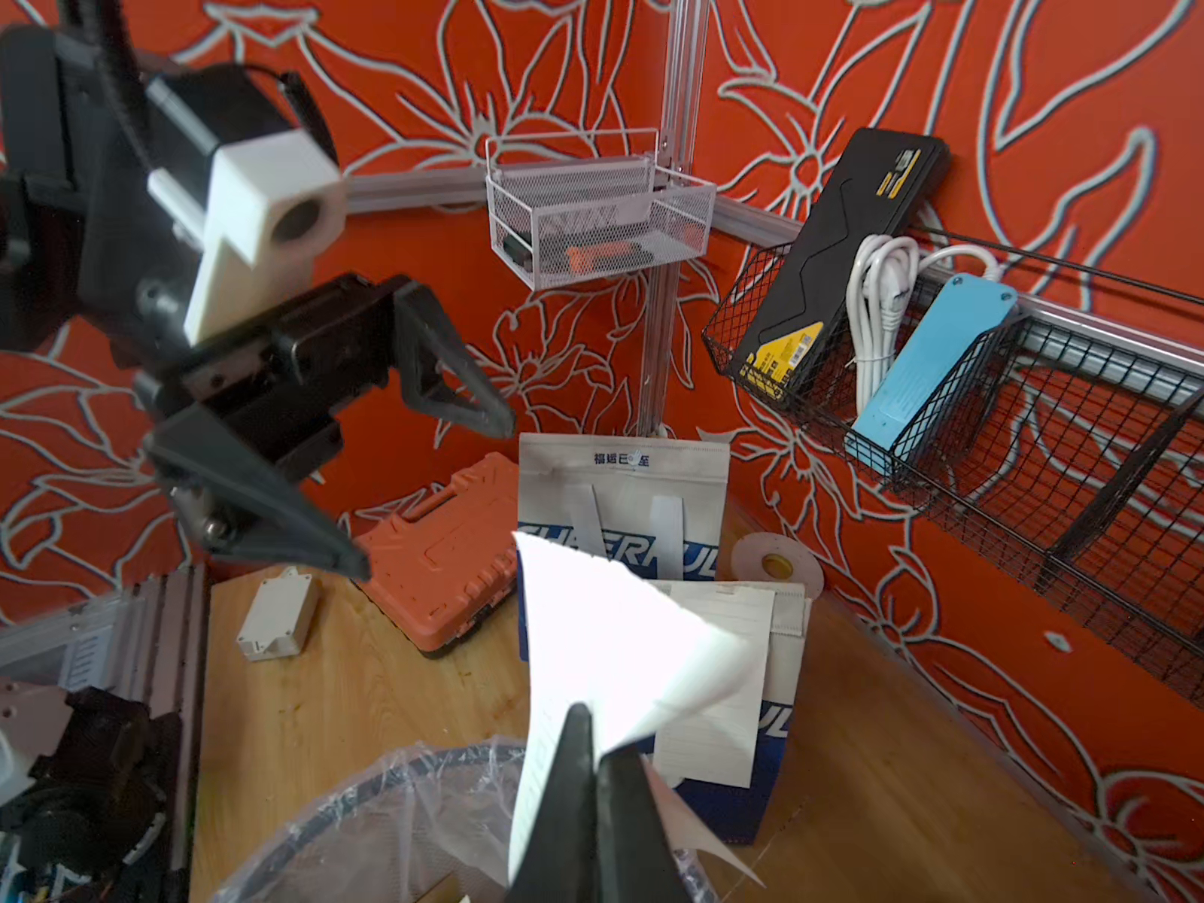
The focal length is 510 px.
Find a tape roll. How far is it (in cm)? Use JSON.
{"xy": [770, 556], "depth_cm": 70.8}
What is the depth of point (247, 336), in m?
0.202
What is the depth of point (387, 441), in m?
0.741
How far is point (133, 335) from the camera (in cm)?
22.8
